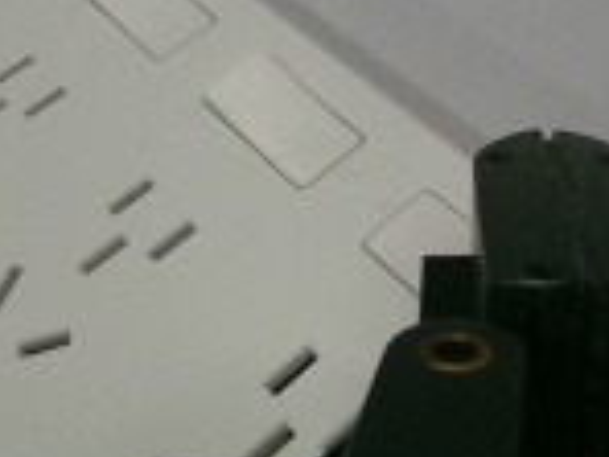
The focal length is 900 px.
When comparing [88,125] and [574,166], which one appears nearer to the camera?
[574,166]

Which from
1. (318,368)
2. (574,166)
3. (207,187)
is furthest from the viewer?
(207,187)

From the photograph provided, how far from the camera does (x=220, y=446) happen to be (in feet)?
0.407

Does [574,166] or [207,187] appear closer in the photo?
[574,166]

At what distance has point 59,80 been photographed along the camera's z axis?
0.562 feet

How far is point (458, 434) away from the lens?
2.46 inches

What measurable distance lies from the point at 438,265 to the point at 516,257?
13mm

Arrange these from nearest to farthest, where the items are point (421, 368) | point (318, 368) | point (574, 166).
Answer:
point (421, 368) < point (574, 166) < point (318, 368)

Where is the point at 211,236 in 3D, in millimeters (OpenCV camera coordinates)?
(-13, 1, 143)

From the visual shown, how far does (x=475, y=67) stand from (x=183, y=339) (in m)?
0.084

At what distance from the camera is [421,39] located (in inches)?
7.41

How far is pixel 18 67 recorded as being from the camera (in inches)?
6.94

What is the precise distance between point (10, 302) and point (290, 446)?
0.170 feet

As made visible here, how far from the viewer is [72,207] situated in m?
0.153

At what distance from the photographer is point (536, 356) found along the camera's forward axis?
78 mm

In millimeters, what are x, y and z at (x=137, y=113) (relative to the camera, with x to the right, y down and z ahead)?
(-28, -20, 161)

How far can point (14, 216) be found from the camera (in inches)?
6.13

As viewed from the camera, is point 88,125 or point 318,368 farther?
point 88,125

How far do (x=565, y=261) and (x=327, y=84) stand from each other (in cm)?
8.2

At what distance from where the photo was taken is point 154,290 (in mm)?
140

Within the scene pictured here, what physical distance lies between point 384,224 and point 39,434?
0.181 ft

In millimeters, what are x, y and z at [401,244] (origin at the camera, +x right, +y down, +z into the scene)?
(15, 2, 132)

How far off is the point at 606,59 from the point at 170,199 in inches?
3.52
